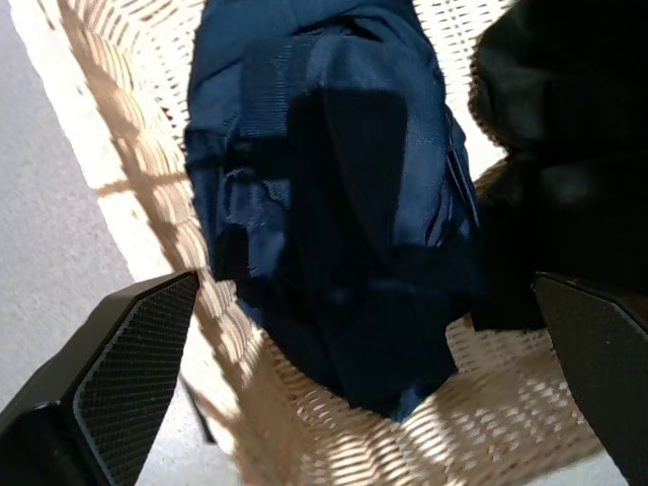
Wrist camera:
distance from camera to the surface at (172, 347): 95 mm
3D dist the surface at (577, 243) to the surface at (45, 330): 665 mm
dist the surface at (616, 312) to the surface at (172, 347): 96 mm
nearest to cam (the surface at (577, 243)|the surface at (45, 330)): the surface at (577, 243)
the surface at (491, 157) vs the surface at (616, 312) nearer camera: the surface at (616, 312)
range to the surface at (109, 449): 69 mm
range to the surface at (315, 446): 229 mm
